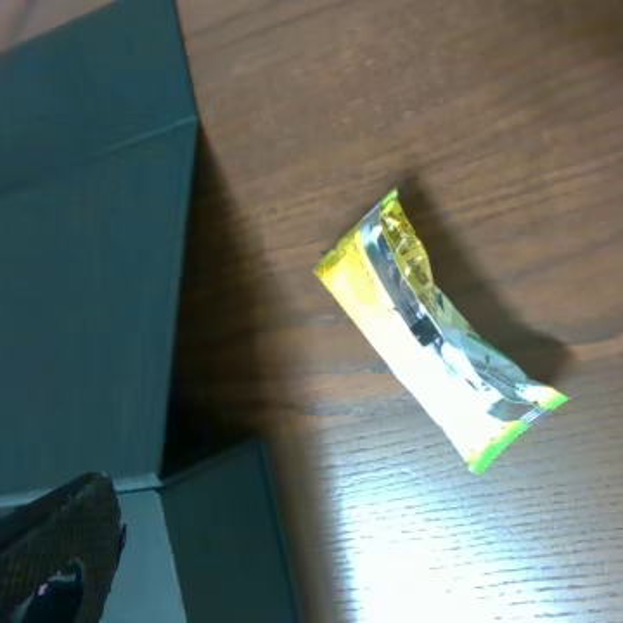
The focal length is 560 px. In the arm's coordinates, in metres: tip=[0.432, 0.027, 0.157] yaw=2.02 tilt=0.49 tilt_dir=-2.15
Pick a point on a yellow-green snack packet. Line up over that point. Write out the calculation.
Yellow-green snack packet: pixel (475, 390)
Where the gripper would land: (473, 394)
Error right in the image: about 0.000 m
Error up in the image: about 0.001 m
Image right, in the arm's axes = (cos(yaw), sin(yaw)) = (cos(2.02), sin(2.02)) = (-0.434, 0.901)
Image up, in the arm's axes = (-sin(yaw), cos(yaw)) = (-0.901, -0.434)
Move = error right * image right + error up * image up = 0.000 * (-0.434, 0.901) + 0.001 * (-0.901, -0.434) = (-0.001, 0.000) m
Goal = tip + move = (0.432, 0.027) + (-0.001, 0.000) = (0.431, 0.027) m
Length of the move = sqrt((-0.001)^2 + 0.000^2) = 0.001 m
Lined up before the move (within 0.02 m)? 0.001 < 0.02, so yes
